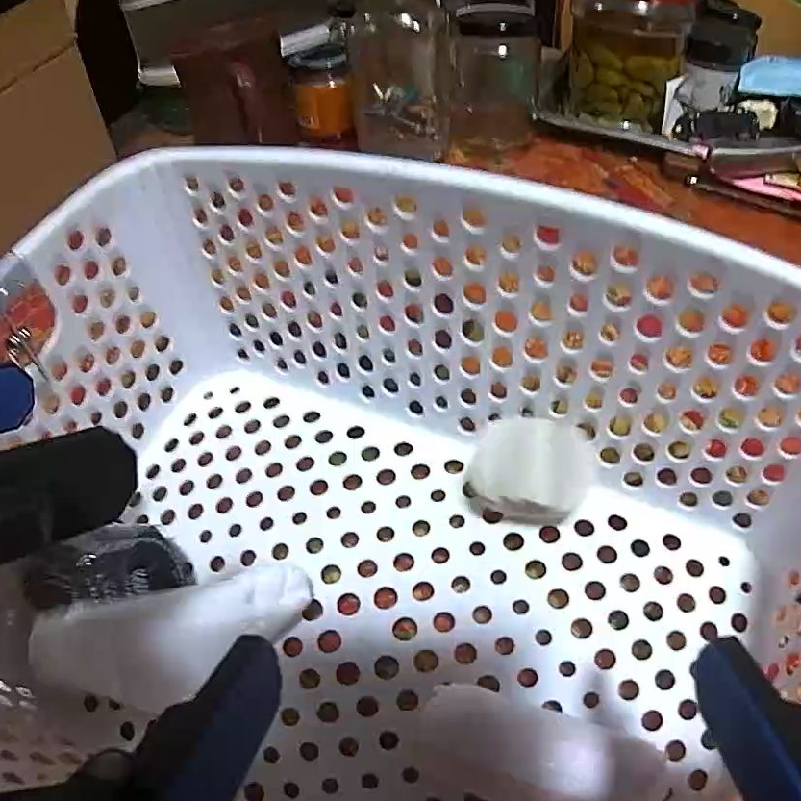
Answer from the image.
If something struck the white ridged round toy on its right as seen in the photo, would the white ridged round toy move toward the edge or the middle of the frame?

The middle

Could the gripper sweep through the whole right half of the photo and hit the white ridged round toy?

Yes

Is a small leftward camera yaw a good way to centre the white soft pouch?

Yes

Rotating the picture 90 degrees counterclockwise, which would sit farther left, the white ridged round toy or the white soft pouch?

The white ridged round toy

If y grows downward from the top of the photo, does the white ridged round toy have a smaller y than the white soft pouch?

Yes

